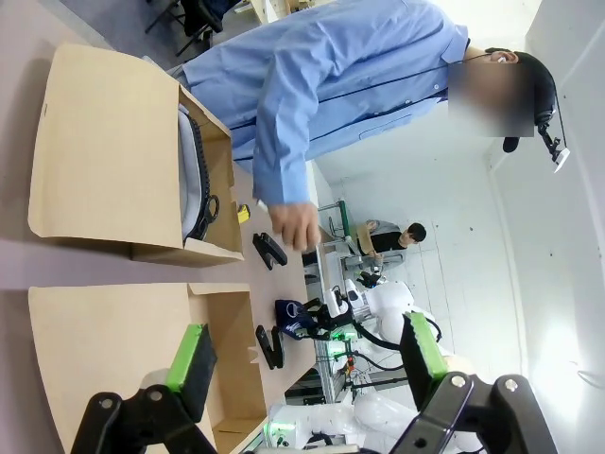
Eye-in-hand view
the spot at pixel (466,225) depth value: 3.617 m
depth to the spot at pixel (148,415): 0.083 m
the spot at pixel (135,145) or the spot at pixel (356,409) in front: the spot at pixel (135,145)
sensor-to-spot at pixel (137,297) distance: 0.314 m
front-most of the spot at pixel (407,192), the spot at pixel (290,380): the spot at pixel (290,380)
